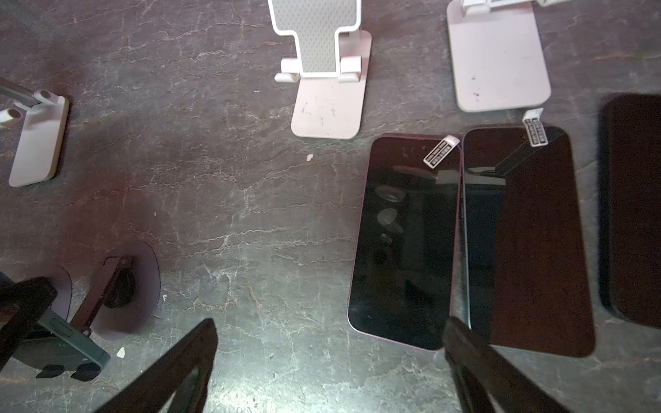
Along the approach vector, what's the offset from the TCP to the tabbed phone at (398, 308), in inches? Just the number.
2.2
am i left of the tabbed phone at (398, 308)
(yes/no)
Yes.
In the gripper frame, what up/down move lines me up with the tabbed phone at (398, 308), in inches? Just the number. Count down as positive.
2.0
